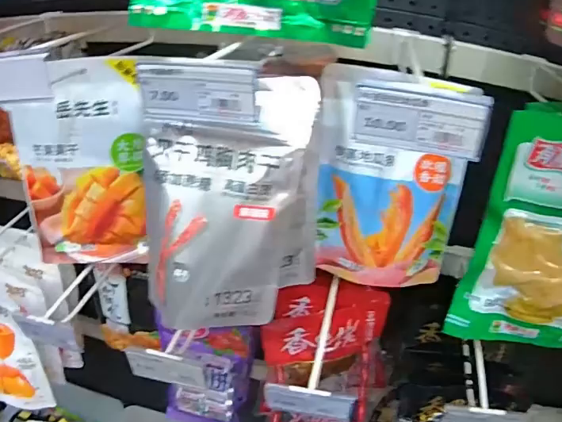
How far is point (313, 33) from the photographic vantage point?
362mm

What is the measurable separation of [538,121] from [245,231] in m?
0.26

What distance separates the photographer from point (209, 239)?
371mm

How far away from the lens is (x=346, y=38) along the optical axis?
1.170ft

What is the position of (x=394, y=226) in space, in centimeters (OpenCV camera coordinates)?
(11.8, 1.5, 49.9)

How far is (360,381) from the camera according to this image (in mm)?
637

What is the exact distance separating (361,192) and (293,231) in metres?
0.11

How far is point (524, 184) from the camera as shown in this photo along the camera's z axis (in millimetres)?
364

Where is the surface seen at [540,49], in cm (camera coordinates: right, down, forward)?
(30.4, -19.2, 49.4)

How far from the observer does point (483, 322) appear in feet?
1.46

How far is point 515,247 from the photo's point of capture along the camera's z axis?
1.296 ft

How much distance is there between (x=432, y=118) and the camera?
0.28 meters

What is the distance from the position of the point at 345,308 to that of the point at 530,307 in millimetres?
229

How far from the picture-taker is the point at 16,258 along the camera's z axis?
648 millimetres

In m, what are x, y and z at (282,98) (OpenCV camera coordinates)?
(0.001, -0.089, 0.383)
